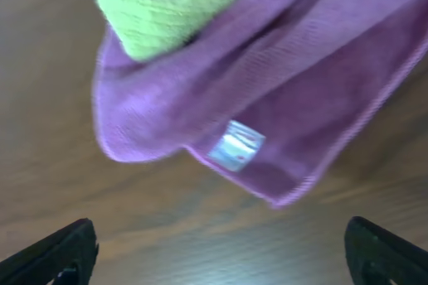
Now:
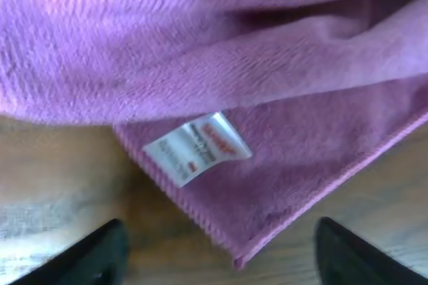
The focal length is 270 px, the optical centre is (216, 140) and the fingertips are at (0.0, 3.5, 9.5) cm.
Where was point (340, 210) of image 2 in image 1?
[381, 147]
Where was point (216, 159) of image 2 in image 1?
[252, 146]
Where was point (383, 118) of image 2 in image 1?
[383, 62]
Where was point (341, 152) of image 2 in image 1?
[351, 106]
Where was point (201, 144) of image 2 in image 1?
[239, 141]
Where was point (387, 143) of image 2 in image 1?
[393, 81]
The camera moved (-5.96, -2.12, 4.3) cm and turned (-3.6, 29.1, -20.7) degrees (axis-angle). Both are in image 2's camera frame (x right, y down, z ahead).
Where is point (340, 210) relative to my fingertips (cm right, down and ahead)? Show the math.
Match in image 1: (381, 147)
Lens distortion: small
With the camera's turn undone = (381, 147) rotated by (3.6, -29.1, 20.7) degrees = (221, 157)
Disparity in x = 221 - 340 = -119 px
Pixels from centre = 221 - 216 = 5 px
Depth = (focal length * move right - pixels from centre * move ahead) / disparity = (270 * (-5.96) - 5 * 4.3) / (-119) = (-1609.2 - 21.5) / (-119) = -1630.7 / (-119) = 13.7 cm
Right of the camera = (x - centre x) * depth / focal length = (340 - 216) * 13.7 / 270 = 6.3 cm
Down from the camera = (y - centre y) * depth / focal length = (210 - 140) * 13.7 / 270 = 3.6 cm
From the fingertips = (right, down, depth) - fingertips = (6.3, 3.6, 13.7) - (0.0, 3.5, 9.5) = (6.3, 0.1, 4.2) cm
Between the fingers? no
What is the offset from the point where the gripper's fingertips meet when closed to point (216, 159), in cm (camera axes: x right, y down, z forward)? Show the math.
Match in image 1: (252, 146)
Lens distortion: small
With the camera's turn undone = (252, 146) rotated by (3.6, -29.1, 20.7) degrees = (111, 116)
Disparity in x = 111 - 216 = -105 px
Pixels from centre = 111 - 216 = -105 px
Depth = (focal length * move right - pixels from centre * move ahead) / disparity = (270 * (-5.96) - (-105) * 4.3) / (-105) = (-1609.2 - (-451.5)) / (-105) = -1157.7 / (-105) = 11.0 cm
Right of the camera = (x - centre x) * depth / focal length = (216 - 216) * 11.0 / 270 = 0.0 cm
Down from the camera = (y - centre y) * depth / focal length = (159 - 140) * 11.0 / 270 = 0.8 cm
From the fingertips = (right, down, depth) - fingertips = (0.0, 0.8, 11.0) - (0.0, 3.5, 9.5) = (0.0, -2.7, 1.5) cm
Between the fingers? no
